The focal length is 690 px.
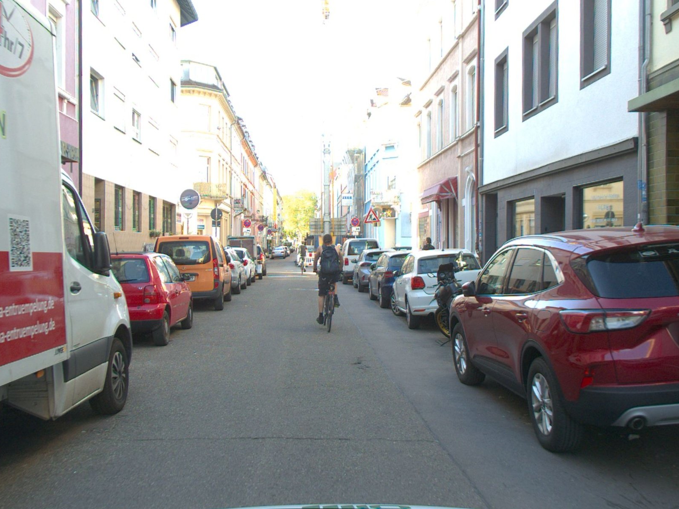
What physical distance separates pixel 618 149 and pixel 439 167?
1680cm

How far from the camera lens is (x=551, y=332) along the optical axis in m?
5.37

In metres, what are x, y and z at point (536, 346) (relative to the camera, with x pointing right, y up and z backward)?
(1.63, -0.73, -5.73)

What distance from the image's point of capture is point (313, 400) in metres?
7.07

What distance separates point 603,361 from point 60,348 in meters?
3.79

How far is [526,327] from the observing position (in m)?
5.95

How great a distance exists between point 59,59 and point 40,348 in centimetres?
203

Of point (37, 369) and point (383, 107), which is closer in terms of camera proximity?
point (37, 369)

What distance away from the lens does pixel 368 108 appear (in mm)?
60190

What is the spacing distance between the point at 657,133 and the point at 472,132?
1212cm

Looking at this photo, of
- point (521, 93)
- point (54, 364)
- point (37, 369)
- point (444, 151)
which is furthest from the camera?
point (444, 151)

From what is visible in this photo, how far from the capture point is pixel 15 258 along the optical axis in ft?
13.2

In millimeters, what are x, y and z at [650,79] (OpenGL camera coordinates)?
(5195, 2791, -11587)

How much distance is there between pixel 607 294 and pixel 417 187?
29804 mm

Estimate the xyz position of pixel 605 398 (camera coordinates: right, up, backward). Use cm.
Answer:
(186, -96, -487)

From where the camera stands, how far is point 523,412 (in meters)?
6.76

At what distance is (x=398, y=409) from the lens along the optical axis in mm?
6738

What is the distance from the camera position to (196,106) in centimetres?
4829

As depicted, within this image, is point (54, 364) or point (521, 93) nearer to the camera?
point (54, 364)

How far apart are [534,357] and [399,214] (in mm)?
43583

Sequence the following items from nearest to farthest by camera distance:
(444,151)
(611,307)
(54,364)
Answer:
(54,364)
(611,307)
(444,151)

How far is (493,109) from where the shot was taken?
2094cm

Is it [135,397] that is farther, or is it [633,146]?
[633,146]
